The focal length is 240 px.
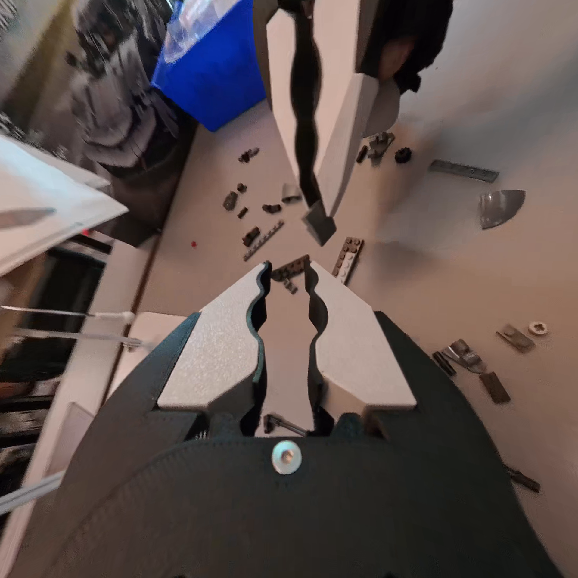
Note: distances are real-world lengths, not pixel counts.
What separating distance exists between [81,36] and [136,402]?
50.0 centimetres

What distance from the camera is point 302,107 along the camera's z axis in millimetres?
134

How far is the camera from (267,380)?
22.6 centimetres

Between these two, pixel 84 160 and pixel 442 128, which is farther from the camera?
pixel 84 160

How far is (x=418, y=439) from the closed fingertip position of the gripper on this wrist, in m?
0.112

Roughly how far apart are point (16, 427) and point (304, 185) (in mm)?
2491

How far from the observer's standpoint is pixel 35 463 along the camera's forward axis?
40.1cm

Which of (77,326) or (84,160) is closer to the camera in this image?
(84,160)

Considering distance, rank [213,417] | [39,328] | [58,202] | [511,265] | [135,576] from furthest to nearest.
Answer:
[39,328]
[58,202]
[511,265]
[213,417]
[135,576]

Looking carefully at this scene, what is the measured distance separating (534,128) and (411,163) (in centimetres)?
7.9

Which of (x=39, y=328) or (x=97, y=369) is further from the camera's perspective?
(x=39, y=328)

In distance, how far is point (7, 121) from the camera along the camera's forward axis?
0.270 meters

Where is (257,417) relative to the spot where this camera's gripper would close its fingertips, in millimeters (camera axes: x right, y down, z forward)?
(-29, 131, 67)

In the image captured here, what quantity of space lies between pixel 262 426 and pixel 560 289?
23.2 centimetres

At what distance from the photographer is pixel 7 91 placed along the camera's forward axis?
0.268 m

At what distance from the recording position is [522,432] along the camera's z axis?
134 mm

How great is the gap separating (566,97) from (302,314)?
0.810ft

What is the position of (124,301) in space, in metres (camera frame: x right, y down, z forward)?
(-0.279, 0.021, 0.412)

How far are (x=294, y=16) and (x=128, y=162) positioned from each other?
14.28 inches

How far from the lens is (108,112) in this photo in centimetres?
34.8

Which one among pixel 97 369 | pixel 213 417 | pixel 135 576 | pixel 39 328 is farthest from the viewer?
pixel 39 328

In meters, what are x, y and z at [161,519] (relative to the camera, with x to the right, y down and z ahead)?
(-0.022, 0.039, 0.041)

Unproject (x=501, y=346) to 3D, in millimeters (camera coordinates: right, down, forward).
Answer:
(130, 36, 149)

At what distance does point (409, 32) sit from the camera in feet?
0.341

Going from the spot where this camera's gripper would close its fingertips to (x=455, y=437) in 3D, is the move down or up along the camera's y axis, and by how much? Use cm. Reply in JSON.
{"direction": "down", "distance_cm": 5.0}

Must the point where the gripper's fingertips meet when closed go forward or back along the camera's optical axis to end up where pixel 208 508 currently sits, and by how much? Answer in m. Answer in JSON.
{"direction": "back", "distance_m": 0.109}

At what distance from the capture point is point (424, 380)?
0.225 feet
